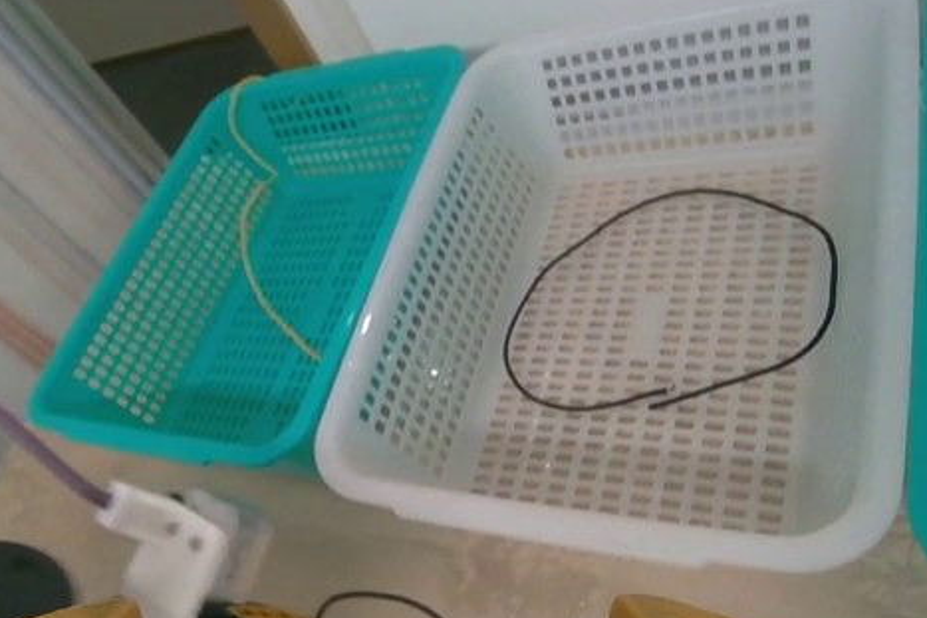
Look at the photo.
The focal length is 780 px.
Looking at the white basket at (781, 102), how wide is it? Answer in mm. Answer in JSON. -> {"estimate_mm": 267}
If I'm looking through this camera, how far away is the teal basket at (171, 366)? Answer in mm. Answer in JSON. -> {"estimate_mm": 655}
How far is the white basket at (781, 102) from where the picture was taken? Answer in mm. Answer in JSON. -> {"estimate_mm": 488}
